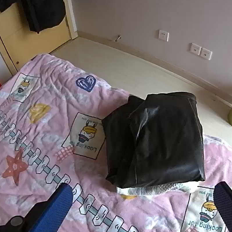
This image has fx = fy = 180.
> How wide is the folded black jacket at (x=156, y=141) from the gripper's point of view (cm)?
33.9 cm.
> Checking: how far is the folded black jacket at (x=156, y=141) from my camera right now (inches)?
22.4 in.
